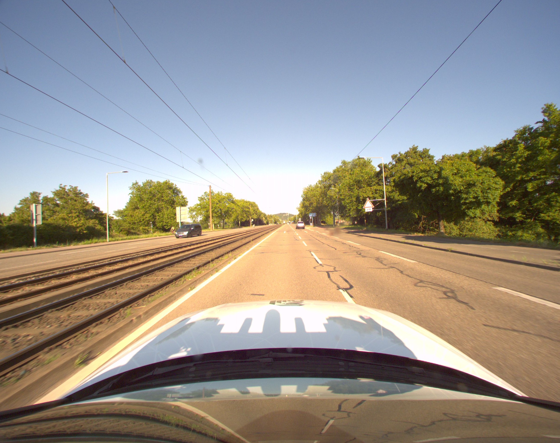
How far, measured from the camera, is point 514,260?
7128mm

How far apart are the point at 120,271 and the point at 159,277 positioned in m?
2.38

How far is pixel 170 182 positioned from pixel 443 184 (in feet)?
216

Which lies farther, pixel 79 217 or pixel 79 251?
pixel 79 217

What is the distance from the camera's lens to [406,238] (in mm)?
15237

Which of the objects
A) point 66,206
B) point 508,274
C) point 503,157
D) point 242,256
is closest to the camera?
point 508,274

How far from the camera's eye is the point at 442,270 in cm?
619

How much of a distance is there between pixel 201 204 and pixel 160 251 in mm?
53524

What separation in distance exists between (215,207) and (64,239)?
4144 centimetres

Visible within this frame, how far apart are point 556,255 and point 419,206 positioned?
11.0 meters

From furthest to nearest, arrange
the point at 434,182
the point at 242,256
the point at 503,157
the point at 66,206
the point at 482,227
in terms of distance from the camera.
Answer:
1. the point at 66,206
2. the point at 503,157
3. the point at 482,227
4. the point at 434,182
5. the point at 242,256

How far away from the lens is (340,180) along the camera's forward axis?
50.4 m

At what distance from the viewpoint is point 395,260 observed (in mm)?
7883

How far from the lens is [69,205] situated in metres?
29.9

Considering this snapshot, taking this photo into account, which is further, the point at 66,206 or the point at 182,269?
the point at 66,206

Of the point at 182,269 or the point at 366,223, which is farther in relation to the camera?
the point at 366,223

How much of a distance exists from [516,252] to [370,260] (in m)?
5.74

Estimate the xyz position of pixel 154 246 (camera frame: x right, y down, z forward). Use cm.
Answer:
(-1032, 208, 1674)

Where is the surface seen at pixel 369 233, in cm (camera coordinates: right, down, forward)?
(945, 143, 2320)

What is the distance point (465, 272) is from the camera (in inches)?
235

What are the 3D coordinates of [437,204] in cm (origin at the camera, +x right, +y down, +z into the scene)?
(1128, -114, 1538)

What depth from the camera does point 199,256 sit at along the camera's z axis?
11224 mm

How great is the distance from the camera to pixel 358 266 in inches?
278
